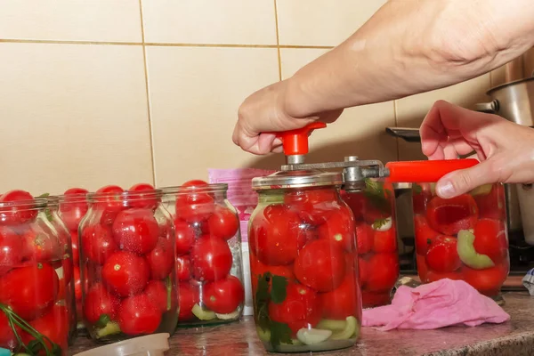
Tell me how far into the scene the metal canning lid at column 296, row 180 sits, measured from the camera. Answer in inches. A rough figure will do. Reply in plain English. The metal canning lid at column 296, row 180 lies at roughly 37 in from the camera.
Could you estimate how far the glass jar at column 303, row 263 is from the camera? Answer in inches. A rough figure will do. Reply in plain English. The scene depth at the glass jar at column 303, row 263 is 37 in.
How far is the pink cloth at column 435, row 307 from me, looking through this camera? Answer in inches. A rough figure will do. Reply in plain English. From where the picture was taken, the pink cloth at column 435, row 307 is about 41 in away.
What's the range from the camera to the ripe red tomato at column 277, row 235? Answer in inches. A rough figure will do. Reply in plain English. The ripe red tomato at column 277, row 235 sits 38 in from the camera.
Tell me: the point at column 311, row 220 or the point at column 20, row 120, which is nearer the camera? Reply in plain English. Comparing the point at column 311, row 220 and the point at column 20, row 120, the smaller distance from the camera belongs to the point at column 311, row 220.
